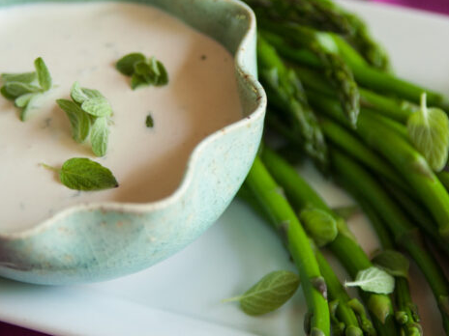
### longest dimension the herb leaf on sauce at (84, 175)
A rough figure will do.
0.02 m

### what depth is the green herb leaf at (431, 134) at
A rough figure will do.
0.33 m

